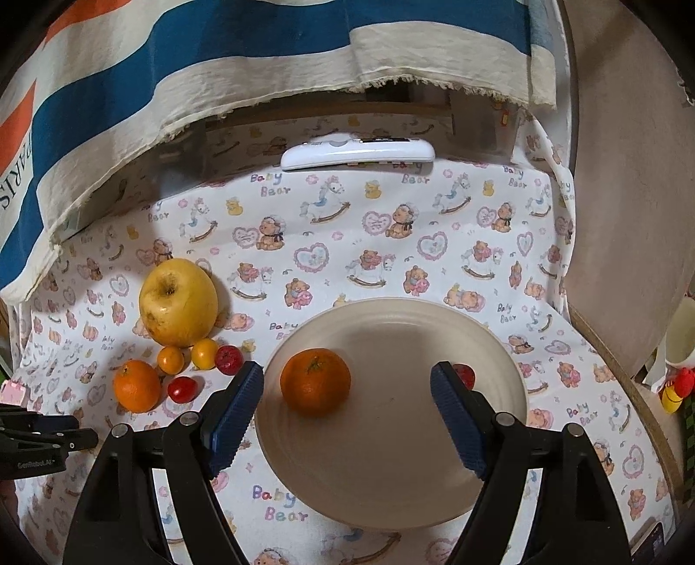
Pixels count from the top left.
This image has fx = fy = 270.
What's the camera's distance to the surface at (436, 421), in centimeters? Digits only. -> 16.9
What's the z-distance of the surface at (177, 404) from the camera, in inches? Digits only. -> 7.4
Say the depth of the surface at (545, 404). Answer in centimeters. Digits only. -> 17.2
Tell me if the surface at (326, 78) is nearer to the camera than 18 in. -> Yes.
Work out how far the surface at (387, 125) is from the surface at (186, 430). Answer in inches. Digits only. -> 14.8
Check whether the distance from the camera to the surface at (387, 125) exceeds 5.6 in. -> Yes.
